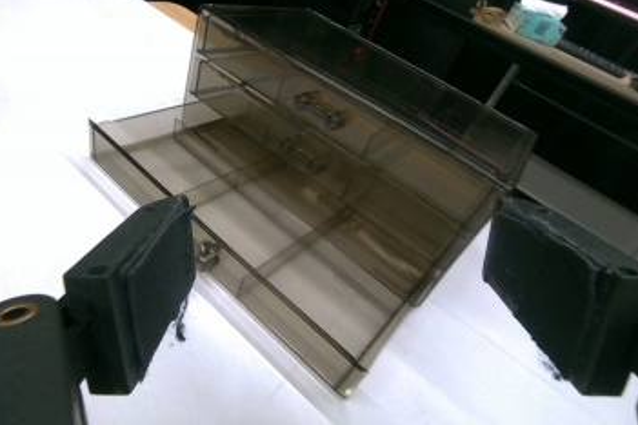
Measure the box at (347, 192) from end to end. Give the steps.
Actual size ≈ 23.2 cm
Endpoints: (189, 67), (445, 270)
Apparent size = √((445 - 189)² + (270 - 67)²) = 327 px
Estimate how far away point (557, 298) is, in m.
0.08
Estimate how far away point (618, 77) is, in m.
1.10
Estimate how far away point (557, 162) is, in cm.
144.7
